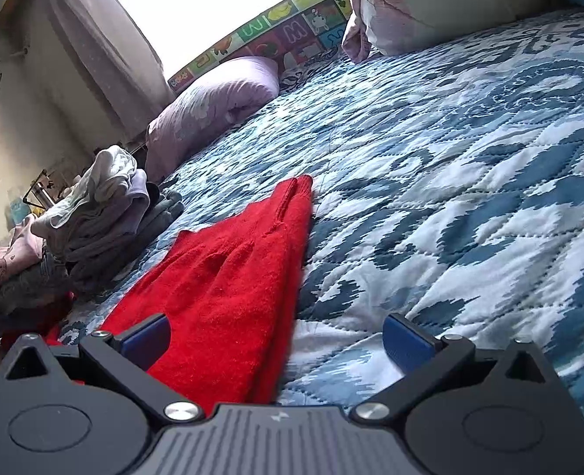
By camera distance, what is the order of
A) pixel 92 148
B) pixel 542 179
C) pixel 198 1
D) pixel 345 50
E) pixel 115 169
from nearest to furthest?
pixel 542 179, pixel 115 169, pixel 345 50, pixel 198 1, pixel 92 148

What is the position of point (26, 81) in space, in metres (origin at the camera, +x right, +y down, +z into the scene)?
(-1.960, -1.177, 1.592)

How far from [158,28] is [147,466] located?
2.004 m

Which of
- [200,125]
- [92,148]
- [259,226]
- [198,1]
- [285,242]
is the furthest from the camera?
[92,148]

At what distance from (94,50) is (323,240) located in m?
2.046

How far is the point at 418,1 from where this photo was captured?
54.5cm

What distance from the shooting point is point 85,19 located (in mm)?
1311

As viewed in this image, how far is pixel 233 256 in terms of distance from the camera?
0.771ft

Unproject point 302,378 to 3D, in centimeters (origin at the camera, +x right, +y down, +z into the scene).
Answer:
(0.5, 6.5, 14.0)

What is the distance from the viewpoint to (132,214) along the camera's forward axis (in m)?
0.459

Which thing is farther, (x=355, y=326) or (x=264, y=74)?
(x=264, y=74)

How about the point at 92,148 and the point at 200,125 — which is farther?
the point at 92,148

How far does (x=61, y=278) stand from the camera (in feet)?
1.582

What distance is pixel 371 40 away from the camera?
0.809 m

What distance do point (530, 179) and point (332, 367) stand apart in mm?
152

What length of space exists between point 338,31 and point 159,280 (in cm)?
158.5

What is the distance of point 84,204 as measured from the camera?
44.6 centimetres

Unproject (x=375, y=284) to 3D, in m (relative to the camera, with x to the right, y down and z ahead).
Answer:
(0.043, 0.024, 0.163)

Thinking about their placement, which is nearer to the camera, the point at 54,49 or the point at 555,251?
the point at 555,251

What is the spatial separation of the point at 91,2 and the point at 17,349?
2191 mm

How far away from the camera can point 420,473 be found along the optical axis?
0.040 metres

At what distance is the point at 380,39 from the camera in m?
0.746

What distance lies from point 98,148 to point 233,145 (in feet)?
5.427
